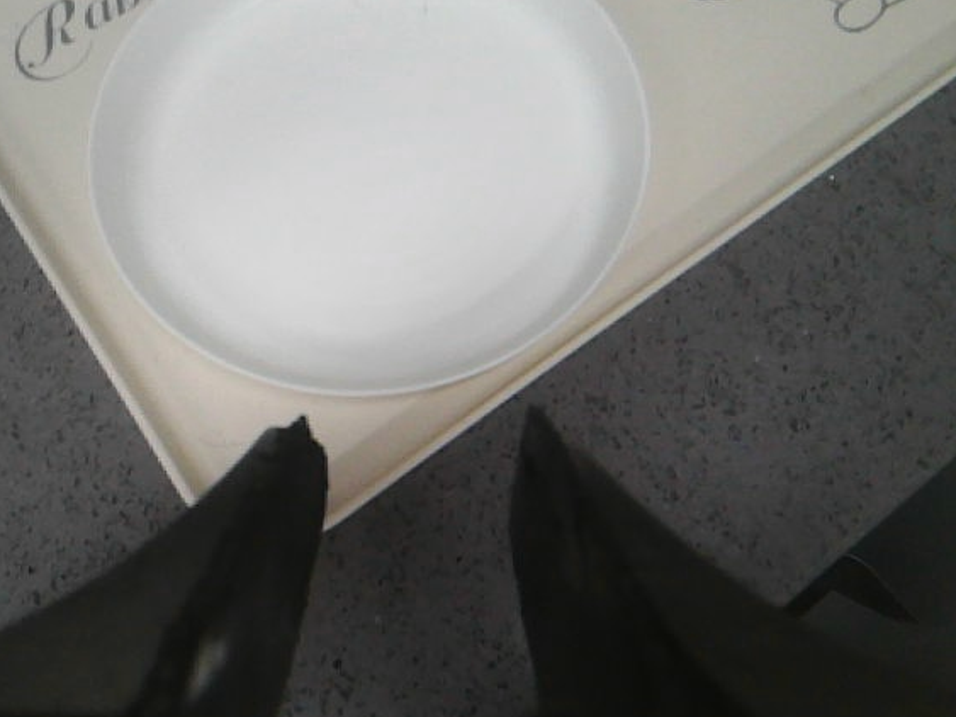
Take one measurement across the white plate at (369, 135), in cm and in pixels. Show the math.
Real size ≈ 18.3 cm
Edge pixels: (92, 160), (646, 160)
Size in pixels = 646 - 92 = 554 px
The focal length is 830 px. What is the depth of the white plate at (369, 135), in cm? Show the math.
Distance from the camera = focal length · real size / size in pixels = 830 · 18.3 / 554 = 27.4 cm
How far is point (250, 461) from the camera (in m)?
0.11
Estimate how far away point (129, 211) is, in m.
0.28
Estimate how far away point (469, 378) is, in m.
0.26
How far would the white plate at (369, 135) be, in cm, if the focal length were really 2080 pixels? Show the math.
Distance from the camera = focal length · real size / size in pixels = 2080 · 18.3 / 554 = 68.7 cm
